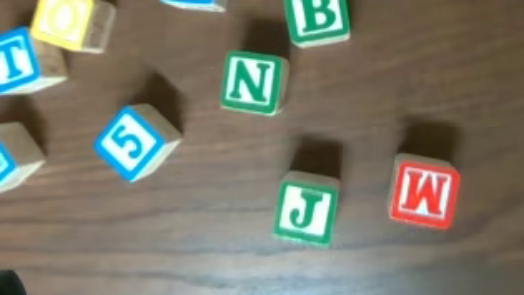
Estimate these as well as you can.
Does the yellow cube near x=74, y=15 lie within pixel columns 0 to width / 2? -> Yes
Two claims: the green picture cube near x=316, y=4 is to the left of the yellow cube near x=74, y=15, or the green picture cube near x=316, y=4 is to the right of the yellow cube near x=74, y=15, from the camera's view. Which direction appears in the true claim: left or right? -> Right
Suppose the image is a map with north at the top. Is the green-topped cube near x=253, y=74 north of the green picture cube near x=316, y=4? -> No
